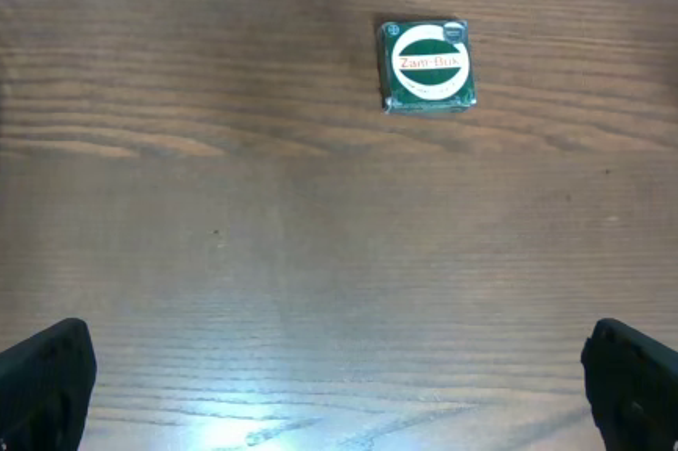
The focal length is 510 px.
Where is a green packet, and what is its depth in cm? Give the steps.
Pixel: (426, 66)
Endpoints: (424, 21), (429, 111)
Size in pixels = sqrt((429 - 424)^2 + (111 - 21)^2) = 90 px
Physical size ≈ 6.7 cm
Distance from the camera = focal length * physical size / size in pixels = 510 * 6.7 / 90 = 38.0 cm
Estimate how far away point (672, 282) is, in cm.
38.0
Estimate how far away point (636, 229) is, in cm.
38.4
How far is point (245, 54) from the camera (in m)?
0.376
